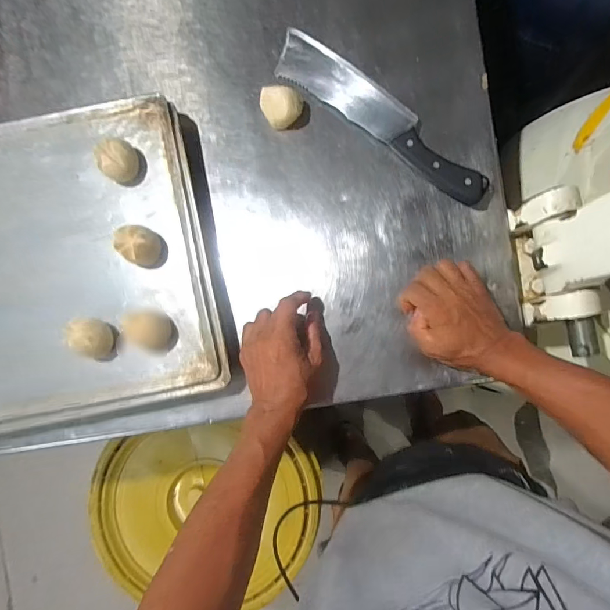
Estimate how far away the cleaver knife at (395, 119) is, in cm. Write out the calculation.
Edges: (282, 48), (488, 191)
True span across the line of sight ≈ 29.6 cm
Span in the image = √((488 - 282)² + (191 - 48)²) = 251 px
Focal length ≈ 400 px
Depth = focal length × true span / span in the image = 400 × 29.6 / 251 = 47.2 cm
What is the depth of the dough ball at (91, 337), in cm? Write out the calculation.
Edges: (64, 338), (117, 338)
True span across the line of sight ≈ 5.8 cm
Span in the image = 117 - 64 = 53 px
Depth = focal length × true span / span in the image = 400 × 5.8 / 53 = 43.8 cm
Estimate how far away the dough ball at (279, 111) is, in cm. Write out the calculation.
Edges: (281, 85), (281, 131)
True span across the line of sight ≈ 5.5 cm
Span in the image = 131 - 85 = 46 px
Depth = focal length × true span / span in the image = 400 × 5.5 / 46 = 47.8 cm
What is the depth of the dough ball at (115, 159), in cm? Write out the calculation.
Edges: (117, 138), (118, 184)
True span across the line of sight ≈ 5.0 cm
Span in the image = √((118 - 117)² + (184 - 138)²) = 46 px
Depth = focal length × true span / span in the image = 400 × 5.0 / 46 = 43.5 cm
